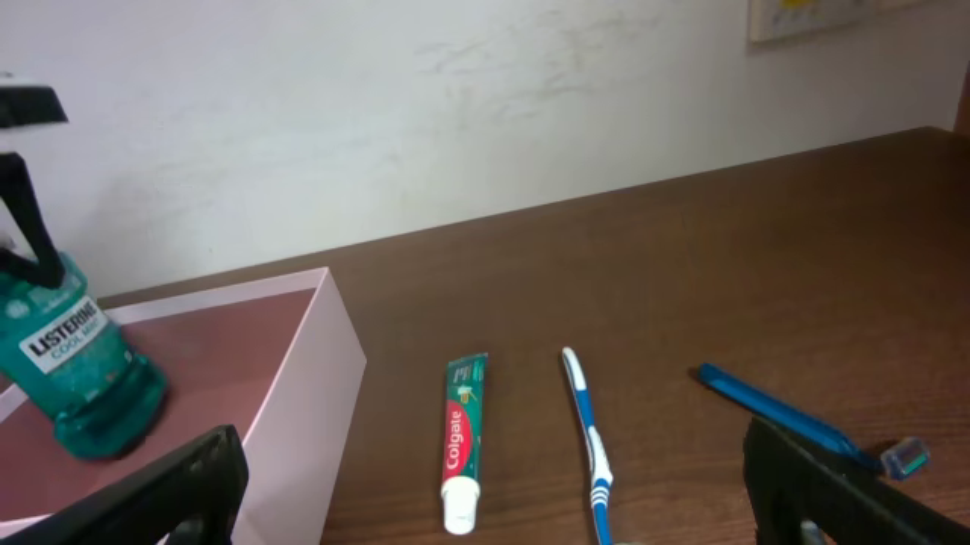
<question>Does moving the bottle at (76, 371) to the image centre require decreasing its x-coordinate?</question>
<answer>no</answer>
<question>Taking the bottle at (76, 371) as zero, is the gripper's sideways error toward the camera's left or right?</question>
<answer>right</answer>
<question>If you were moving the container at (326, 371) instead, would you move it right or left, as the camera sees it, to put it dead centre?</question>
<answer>right</answer>
